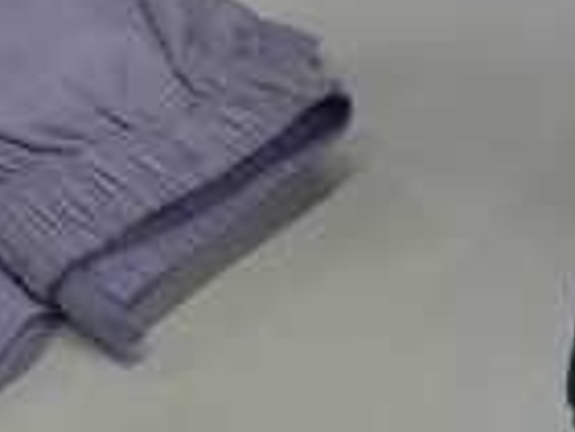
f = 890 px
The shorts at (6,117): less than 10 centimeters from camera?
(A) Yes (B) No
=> B
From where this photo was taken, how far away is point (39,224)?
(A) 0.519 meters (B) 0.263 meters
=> B
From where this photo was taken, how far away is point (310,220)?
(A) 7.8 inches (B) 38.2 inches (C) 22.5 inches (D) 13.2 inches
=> D
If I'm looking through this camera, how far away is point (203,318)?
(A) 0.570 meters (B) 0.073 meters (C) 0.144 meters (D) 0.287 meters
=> D
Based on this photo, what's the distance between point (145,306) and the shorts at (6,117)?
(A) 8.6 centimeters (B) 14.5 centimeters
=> A
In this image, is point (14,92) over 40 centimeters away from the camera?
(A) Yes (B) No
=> B
